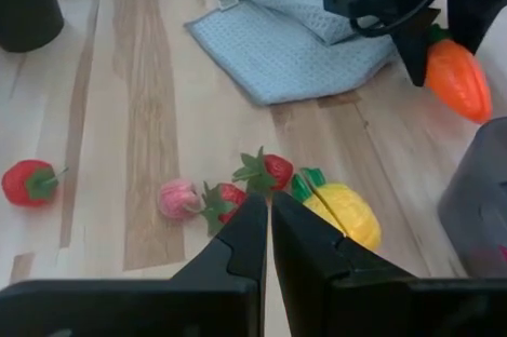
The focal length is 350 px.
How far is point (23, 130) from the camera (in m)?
0.341
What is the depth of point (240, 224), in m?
0.081
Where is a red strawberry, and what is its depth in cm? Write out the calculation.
Pixel: (30, 179)
Opposite edges: (29, 160), (29, 206)
Size in the image = 206 - 160 = 46 px
Real size: about 3.7 cm
Depth = focal length * real size / size in the image = 350 * 3.7 / 46 = 28.2 cm
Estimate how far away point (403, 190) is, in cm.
27.0
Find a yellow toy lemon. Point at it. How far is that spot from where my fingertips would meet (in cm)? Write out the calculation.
Where the fingertips would meet: at (269, 204), depth: about 10.9 cm
Yellow toy lemon: at (335, 202), depth: about 22.6 cm
Ahead = object depth - fingertip depth = 22.6 - 10.9 = 11.7 cm
Right of the fingertips: about 5.4 cm
Down from the fingertips: about 1.9 cm
Straight-line distance = sqrt(ahead^2 + right^2 + down^2) = sqrt(11.7^2 + 5.4^2 + 1.9^2) = 13.0 cm
